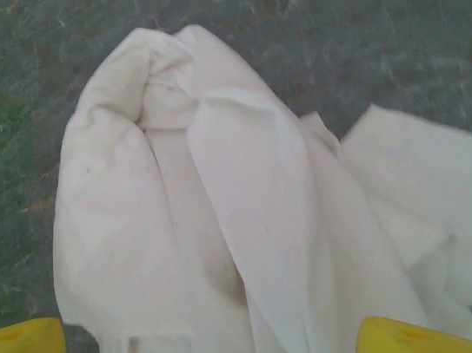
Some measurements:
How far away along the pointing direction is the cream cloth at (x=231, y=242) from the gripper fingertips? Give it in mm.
Roughly 79mm.

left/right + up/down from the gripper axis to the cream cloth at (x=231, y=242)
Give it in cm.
1.1cm right; 2.0cm down.

